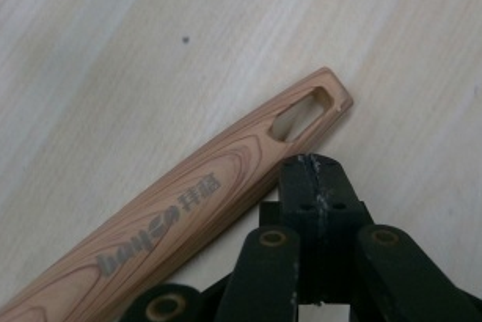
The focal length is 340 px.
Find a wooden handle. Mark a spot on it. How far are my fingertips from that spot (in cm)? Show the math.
Where the fingertips would meet: at (308, 181), depth: about 11.4 cm
Wooden handle: at (186, 209), depth: about 9.9 cm
Forward = object depth - fingertip depth = 9.9 - 11.4 = -1.5 cm
Right of the fingertips: about -3.7 cm
Down from the fingertips: about 0.7 cm
Distance = sqrt(forward^2 + right^2 + down^2) = sqrt((-1.5)^2 + (-3.7)^2 + 0.7^2) = 4.1 cm
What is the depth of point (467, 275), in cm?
11.4
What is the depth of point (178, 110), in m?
0.118
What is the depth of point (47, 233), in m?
0.113
